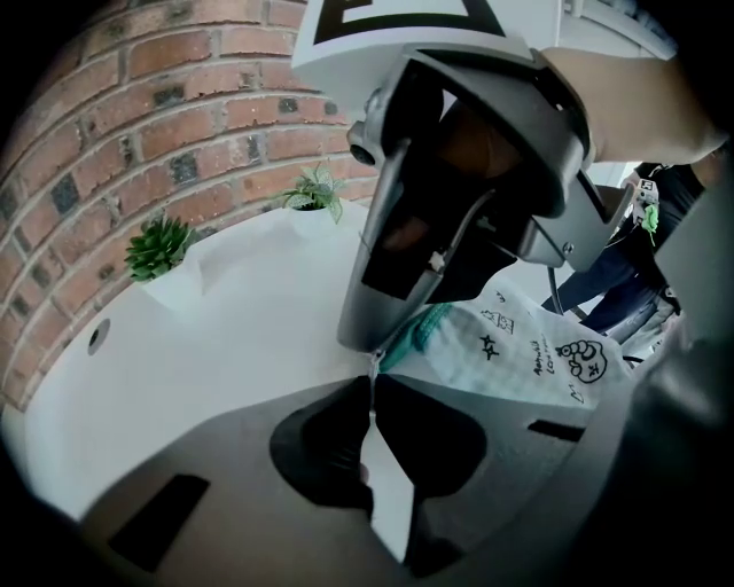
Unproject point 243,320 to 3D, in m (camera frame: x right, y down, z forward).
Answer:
(-0.109, 0.026, 0.131)

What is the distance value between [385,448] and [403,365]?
0.181 ft

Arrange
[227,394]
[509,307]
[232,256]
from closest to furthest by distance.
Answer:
[227,394]
[509,307]
[232,256]

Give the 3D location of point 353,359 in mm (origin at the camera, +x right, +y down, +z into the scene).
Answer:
(-10, 50, 120)

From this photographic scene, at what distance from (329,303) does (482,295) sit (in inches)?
5.53

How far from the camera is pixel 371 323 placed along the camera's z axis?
0.313 feet

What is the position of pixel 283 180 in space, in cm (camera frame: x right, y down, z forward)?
(-15.4, -20.2, 26.7)

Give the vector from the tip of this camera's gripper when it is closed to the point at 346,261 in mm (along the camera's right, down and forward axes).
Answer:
(-32, -86, 83)

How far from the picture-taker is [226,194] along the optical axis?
0.208 m

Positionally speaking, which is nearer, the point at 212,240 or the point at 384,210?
the point at 384,210

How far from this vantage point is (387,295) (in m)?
0.081

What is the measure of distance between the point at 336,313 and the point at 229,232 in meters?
0.242

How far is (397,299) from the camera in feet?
0.267

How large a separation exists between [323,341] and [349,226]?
185mm

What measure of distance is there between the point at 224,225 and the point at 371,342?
31.0 cm

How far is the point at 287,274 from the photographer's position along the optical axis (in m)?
0.173

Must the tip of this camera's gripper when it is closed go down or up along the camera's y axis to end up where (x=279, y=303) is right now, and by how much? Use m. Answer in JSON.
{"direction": "up", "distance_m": 0.042}

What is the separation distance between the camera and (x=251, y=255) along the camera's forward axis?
0.631 feet

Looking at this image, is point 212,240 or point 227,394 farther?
point 212,240

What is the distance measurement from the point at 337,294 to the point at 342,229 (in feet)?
0.408

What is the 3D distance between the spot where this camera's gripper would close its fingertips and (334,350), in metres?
0.037

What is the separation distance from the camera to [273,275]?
6.72 inches

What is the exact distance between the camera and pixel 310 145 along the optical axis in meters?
0.257

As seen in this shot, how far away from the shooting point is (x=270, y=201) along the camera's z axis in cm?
27.2

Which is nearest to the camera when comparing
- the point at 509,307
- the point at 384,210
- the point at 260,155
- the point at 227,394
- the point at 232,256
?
the point at 384,210

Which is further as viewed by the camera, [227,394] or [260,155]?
[260,155]

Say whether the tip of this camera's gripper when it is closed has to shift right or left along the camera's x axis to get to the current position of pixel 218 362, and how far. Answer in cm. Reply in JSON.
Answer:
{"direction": "left", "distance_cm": 12.4}
